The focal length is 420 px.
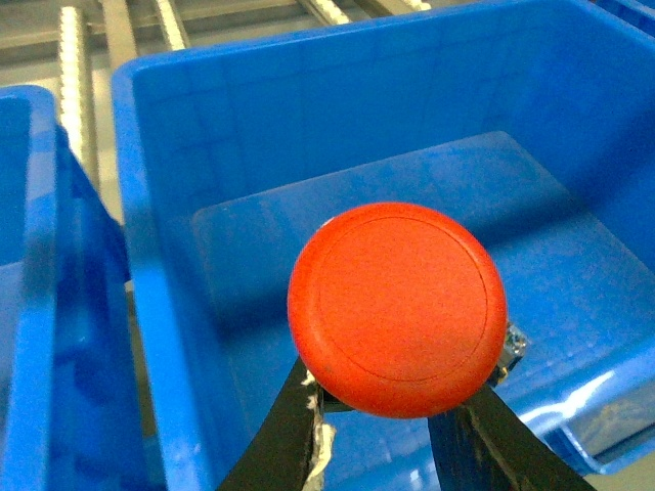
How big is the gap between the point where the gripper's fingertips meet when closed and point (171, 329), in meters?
0.11

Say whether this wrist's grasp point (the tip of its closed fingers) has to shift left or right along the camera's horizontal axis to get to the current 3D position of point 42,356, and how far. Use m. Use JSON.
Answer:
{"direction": "left", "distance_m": 0.127}

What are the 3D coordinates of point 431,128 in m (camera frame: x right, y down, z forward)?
(0.102, -0.141, 0.461)

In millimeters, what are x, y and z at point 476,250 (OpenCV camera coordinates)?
(23, -1, 69)

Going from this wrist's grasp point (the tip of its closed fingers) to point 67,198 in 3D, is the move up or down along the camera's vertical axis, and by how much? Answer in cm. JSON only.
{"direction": "up", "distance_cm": 5.5}

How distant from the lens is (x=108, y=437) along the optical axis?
0.703 ft

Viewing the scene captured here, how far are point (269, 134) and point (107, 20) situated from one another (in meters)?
0.53

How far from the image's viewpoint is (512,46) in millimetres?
416

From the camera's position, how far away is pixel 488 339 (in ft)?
0.21

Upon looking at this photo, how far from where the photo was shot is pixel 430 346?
6.2 cm

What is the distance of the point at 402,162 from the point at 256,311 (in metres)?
0.24

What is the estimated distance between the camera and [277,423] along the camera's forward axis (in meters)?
0.07

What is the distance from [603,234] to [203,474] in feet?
1.43

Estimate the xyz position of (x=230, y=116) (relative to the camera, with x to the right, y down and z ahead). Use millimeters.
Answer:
(-92, -118, 349)

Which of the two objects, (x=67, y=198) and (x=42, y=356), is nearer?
(x=42, y=356)

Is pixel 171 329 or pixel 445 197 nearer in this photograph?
pixel 171 329

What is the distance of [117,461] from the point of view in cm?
21.7

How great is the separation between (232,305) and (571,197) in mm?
374

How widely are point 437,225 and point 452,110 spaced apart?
428 millimetres

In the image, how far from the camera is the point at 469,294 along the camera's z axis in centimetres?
6.5

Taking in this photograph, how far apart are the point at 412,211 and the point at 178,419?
0.12m

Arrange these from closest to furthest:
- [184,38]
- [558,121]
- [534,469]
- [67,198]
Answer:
[534,469], [67,198], [558,121], [184,38]

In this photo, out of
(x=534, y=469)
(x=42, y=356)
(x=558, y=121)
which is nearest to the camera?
(x=534, y=469)

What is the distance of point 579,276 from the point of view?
39.5 cm

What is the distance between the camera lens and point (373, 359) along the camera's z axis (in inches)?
2.40

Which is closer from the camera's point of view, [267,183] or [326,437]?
[326,437]

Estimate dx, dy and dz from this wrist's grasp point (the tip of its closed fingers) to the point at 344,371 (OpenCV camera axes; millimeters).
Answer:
(-8, -5, -39)
